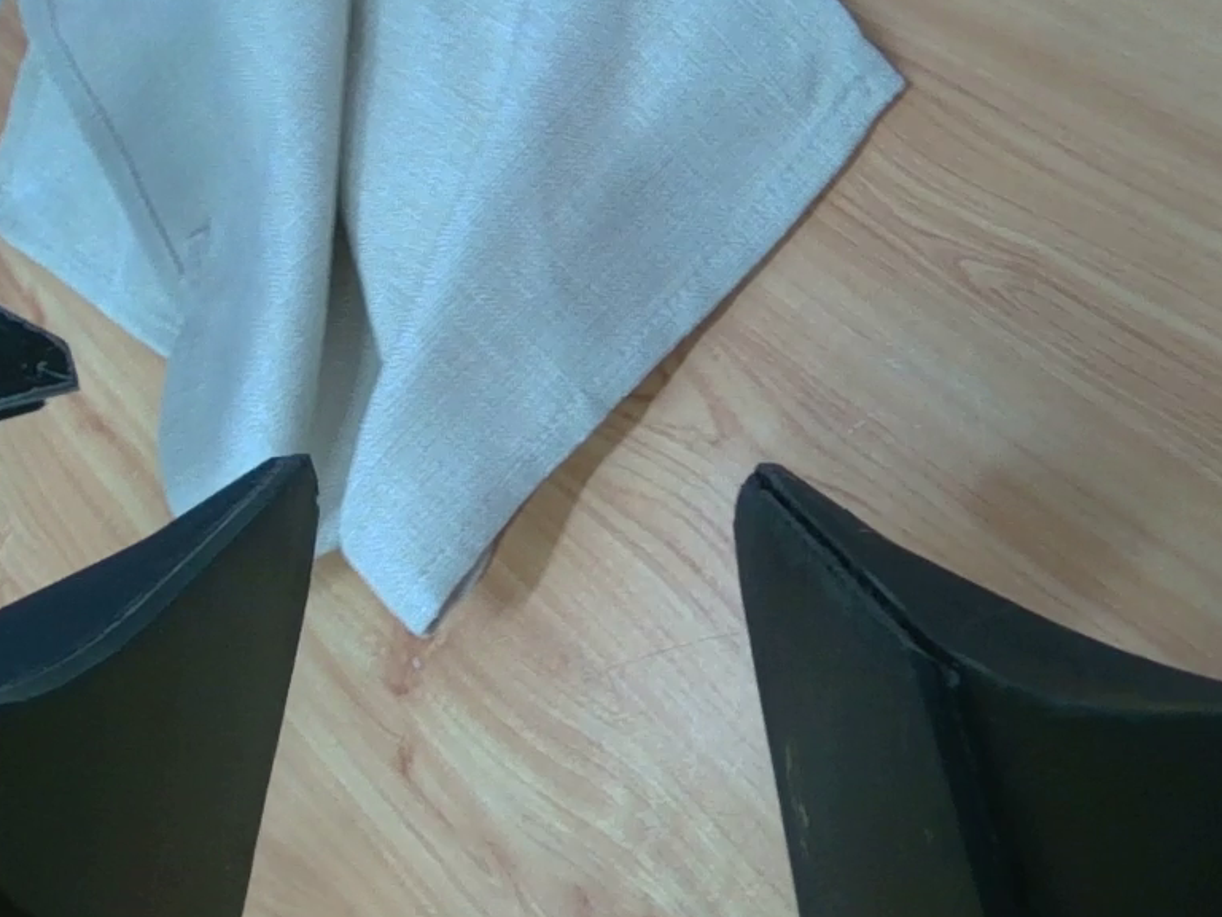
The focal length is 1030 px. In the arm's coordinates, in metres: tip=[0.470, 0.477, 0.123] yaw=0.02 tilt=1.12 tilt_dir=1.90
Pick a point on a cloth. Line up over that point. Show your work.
Cloth: at (433, 126)
Spot straight below the gripper: (752, 492)
Gap right in the image ≈ -0.085 m
Gap up in the image ≈ 0.103 m
Image right, in the arm's axes = (cos(yaw), sin(yaw)) = (cos(0.02), sin(0.02)) = (1.000, 0.020)
Image up, in the arm's axes = (-sin(yaw), cos(yaw)) = (-0.020, 1.000)
Move = gap right × image right + gap up × image up = -0.085 × (1.000, 0.020) + 0.103 × (-0.020, 1.000) = (-0.087, 0.101) m
Goal = tip + move = (0.470, 0.477) + (-0.087, 0.101) = (0.383, 0.578) m
Length of the move = √((-0.087)² + 0.101²) = 0.133 m
Lined up already (within 0.02 m)? 0.133 ≥ 0.02, so no
